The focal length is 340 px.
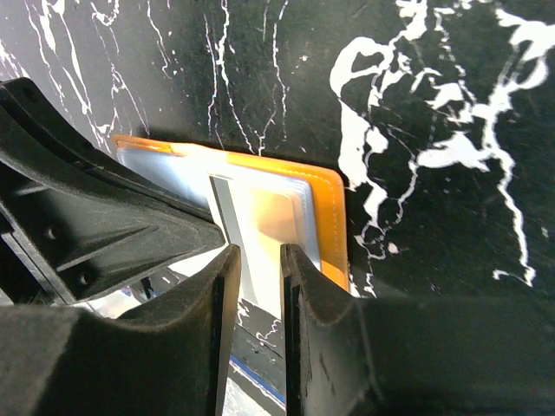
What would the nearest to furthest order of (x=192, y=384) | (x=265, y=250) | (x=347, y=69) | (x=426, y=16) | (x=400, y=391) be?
1. (x=400, y=391)
2. (x=192, y=384)
3. (x=426, y=16)
4. (x=347, y=69)
5. (x=265, y=250)

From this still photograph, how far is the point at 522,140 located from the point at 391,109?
0.115ft

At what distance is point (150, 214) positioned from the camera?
0.536 ft

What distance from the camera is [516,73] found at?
0.260ft

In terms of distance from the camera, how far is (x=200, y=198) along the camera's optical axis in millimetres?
180

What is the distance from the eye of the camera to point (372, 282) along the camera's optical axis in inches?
5.77

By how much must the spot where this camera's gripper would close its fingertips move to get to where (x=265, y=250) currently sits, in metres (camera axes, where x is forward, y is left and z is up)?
(0.020, -0.002, -0.002)

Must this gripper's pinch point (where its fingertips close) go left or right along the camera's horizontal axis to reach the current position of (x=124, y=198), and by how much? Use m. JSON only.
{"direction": "left", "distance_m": 0.063}

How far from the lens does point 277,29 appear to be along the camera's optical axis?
0.11m

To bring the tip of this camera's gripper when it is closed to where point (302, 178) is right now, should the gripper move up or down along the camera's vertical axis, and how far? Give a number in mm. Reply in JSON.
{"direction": "up", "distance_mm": 29}

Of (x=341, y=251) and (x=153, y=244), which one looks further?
(x=153, y=244)

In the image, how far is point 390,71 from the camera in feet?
0.32

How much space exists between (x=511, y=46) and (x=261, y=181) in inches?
3.78

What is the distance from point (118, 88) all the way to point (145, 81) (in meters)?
0.03

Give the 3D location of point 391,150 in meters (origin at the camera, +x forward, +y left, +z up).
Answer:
(0.109, -0.036, 0.020)

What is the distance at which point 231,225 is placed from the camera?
0.574 ft

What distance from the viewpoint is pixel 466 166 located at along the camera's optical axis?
98 mm

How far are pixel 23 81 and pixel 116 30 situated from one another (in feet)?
0.16

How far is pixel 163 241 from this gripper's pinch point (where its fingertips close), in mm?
56

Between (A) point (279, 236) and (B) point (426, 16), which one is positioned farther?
(A) point (279, 236)

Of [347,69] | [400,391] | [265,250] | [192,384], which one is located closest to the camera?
[400,391]

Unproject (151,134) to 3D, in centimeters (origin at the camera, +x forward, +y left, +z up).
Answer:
(19.9, 7.4, 4.5)

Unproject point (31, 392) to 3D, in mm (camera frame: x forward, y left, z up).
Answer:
(29, 21, -15)

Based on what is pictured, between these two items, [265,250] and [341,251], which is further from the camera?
[265,250]

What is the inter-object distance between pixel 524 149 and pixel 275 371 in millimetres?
245

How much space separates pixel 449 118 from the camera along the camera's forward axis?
9.3 cm

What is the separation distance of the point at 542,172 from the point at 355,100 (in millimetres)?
54
